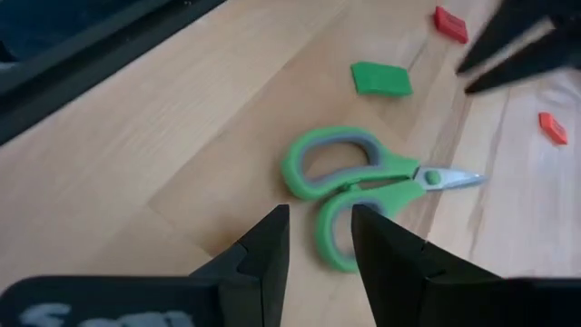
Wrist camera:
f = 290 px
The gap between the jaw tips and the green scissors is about 8.5 cm.
